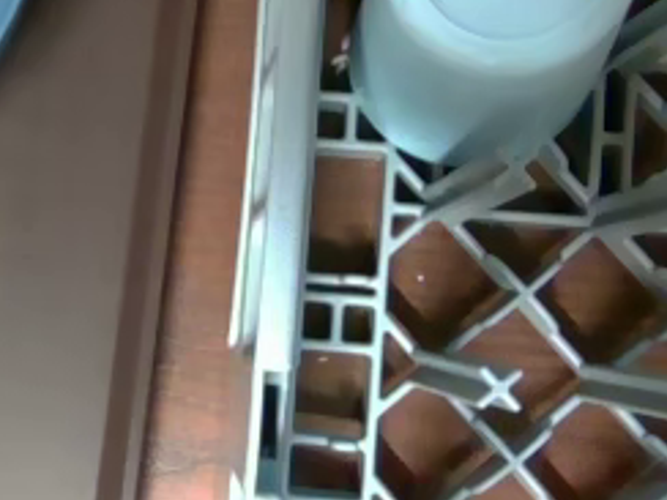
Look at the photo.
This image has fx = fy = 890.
### Give the depth of the grey lattice rack at (302, 110) relative to the camera.
The grey lattice rack at (302, 110) sits 0.217 m from the camera.

### Give an estimate of the distance between the grey lattice rack at (302, 110) and the surface at (392, 110).
distance from the grey lattice rack at (302, 110) to the surface at (392, 110) is roughly 0.063 m

### What distance separates the surface at (392, 110) from the camera?
The distance from the camera to the surface at (392, 110) is 0.274 m.

### Could you work out the distance between the surface at (198, 75) and the surface at (564, 233)?
Taking depth into account, the surface at (198, 75) and the surface at (564, 233) are 0.133 m apart.

